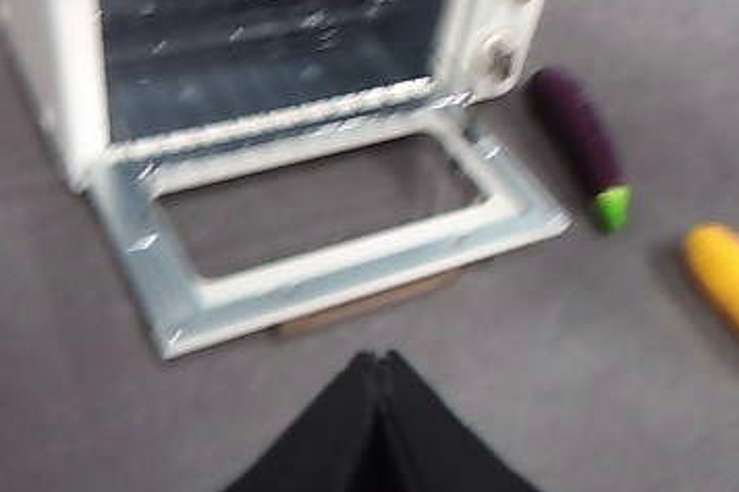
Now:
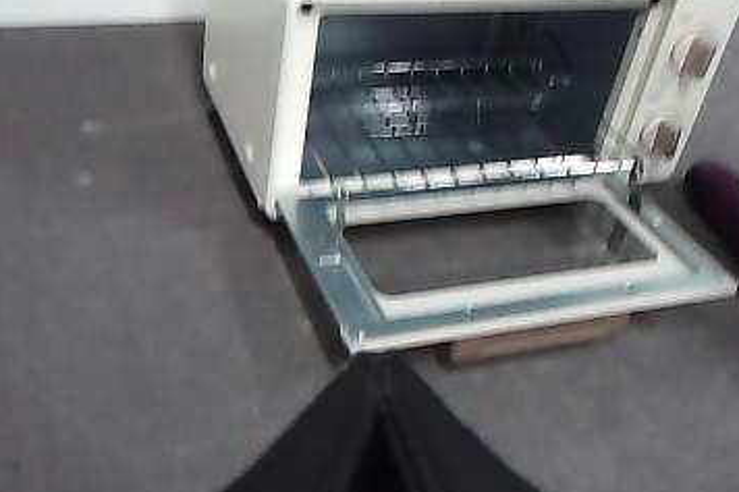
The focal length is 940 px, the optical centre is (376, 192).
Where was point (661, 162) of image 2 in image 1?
[498, 82]
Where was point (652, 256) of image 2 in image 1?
[485, 196]
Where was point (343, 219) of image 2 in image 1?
[157, 188]
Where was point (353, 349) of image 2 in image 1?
[169, 349]
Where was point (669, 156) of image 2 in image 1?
[507, 75]
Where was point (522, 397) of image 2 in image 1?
hidden
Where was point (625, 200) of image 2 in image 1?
[460, 132]
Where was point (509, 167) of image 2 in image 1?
[339, 102]
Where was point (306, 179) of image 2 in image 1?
[115, 143]
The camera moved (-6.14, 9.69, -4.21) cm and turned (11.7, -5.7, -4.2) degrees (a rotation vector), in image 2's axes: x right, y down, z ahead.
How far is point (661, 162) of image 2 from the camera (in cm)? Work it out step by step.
Match in image 1: (498, 82)
Lens distortion: small
Corrected for the turn = (498, 82) rotated by (-11.7, 5.7, 4.2) degrees = (595, 287)
Disparity in y = 287 - 162 = 125 px
Pixels from centre = 287 - 192 = 95 px
Depth = (focal length * move down - pixels from centre * move ahead) / disparity = (940 * 9.69 - 95 * (-4.21)) / 125 = (9108.6 - (-399.95)) / 125 = 9508.55 / 125 = 76.1 cm
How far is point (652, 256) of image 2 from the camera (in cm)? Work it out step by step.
Match in image 1: (485, 196)
Lens distortion: small
Corrected for the turn = (485, 196) rotated by (-11.7, 5.7, 4.2) degrees = (577, 405)
Disparity in y = 405 - 256 = 149 px
Pixels from centre = 405 - 192 = 213 px
Depth = (focal length * move down - pixels from centre * move ahead) / disparity = (940 * 9.69 - 213 * (-4.21)) / 149 = (9108.6 - (-896.73)) / 149 = 10005.33 / 149 = 67.1 cm
